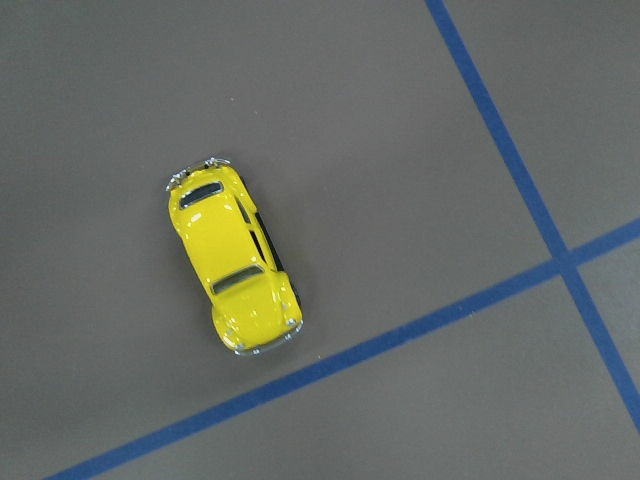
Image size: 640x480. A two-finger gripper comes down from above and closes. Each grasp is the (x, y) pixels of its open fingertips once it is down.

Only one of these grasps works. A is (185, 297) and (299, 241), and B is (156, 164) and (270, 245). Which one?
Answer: A

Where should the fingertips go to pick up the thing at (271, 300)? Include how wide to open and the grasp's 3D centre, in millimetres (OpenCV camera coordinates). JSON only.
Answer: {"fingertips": [[184, 276], [286, 235]], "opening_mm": 66, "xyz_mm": [-51, 10, 276]}

